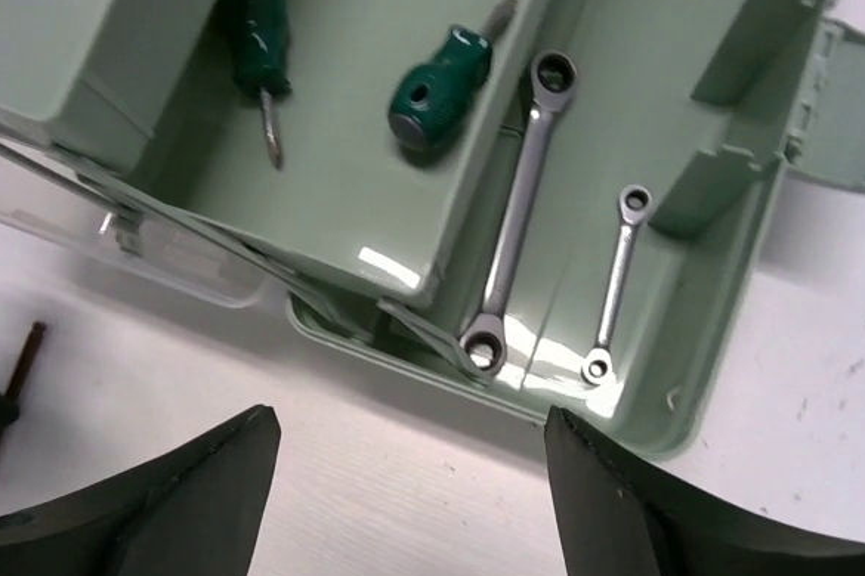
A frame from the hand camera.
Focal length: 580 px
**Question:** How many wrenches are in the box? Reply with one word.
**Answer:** Two

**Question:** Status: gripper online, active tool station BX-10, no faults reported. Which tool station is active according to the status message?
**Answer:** Station BX-10

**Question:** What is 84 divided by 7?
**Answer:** 84 divided by 7 is 12.

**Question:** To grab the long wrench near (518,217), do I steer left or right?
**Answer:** right

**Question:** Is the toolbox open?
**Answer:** Yes, the toolbox is open.

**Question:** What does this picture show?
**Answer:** An open green toolbox on a white surface holds wrenches and green-handled screwdrivers, with black gripper fingers at the bottom edge.

